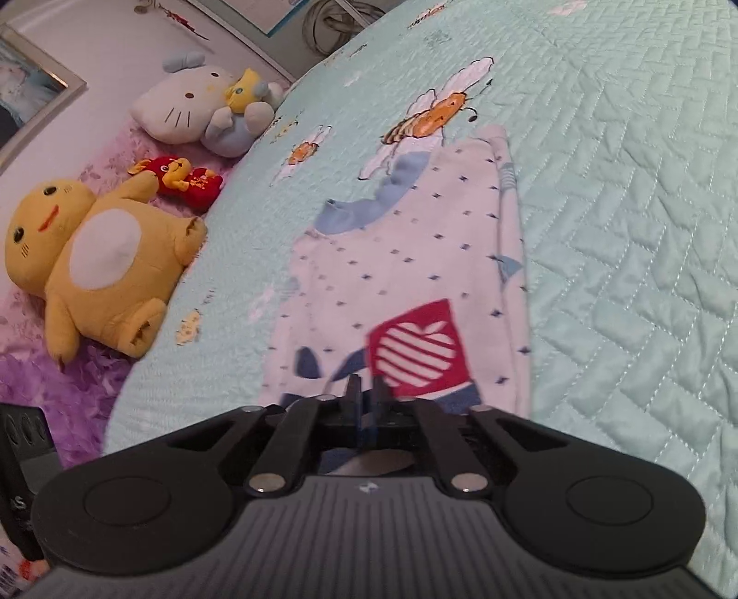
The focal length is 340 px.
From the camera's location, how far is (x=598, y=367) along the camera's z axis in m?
0.11

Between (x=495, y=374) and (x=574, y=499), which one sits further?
(x=495, y=374)

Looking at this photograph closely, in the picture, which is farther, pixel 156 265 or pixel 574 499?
pixel 156 265

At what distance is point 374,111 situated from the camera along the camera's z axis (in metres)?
0.42

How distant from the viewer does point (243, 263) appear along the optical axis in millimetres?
466

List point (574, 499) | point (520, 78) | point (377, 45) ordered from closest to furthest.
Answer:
point (574, 499)
point (520, 78)
point (377, 45)

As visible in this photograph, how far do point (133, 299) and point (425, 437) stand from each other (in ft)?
2.73

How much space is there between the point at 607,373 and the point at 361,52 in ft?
3.24

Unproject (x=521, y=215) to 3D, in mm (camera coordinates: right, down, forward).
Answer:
(83, -47, 172)

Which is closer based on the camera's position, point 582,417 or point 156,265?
point 582,417

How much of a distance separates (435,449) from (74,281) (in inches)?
35.72

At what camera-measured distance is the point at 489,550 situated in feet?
0.13

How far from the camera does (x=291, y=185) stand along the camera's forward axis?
1.633ft

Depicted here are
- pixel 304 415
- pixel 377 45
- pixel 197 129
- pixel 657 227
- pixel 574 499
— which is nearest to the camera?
pixel 574 499

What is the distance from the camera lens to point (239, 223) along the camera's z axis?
0.61 meters

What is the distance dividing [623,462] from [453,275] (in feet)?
0.41

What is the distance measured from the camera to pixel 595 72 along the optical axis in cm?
17.4

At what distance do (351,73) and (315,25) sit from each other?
172.4cm

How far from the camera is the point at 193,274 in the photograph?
68.2cm

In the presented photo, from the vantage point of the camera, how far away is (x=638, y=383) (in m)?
0.09

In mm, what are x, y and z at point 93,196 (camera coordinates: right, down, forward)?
(-804, -303, 725)

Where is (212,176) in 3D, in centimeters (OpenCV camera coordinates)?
(-57.6, -45.5, 110.7)

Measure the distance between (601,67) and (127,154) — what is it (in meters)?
1.44
